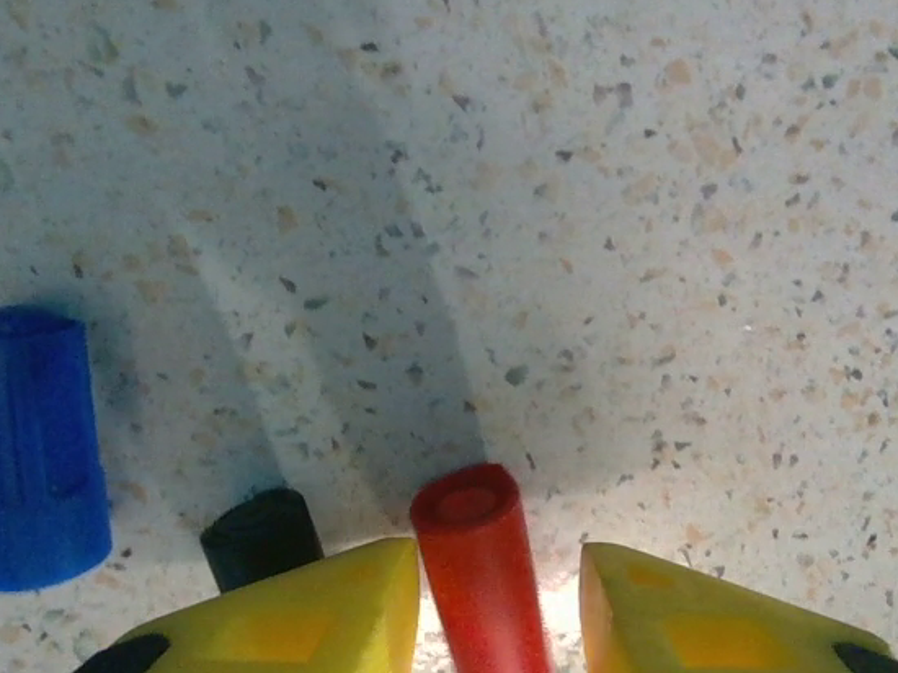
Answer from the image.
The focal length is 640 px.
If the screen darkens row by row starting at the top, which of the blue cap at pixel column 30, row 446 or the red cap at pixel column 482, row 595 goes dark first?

The blue cap

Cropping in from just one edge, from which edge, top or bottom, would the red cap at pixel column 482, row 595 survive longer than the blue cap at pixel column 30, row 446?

Top

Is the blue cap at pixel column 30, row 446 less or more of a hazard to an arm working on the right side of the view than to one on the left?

Less

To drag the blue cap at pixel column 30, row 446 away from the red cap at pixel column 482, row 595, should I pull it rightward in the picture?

No

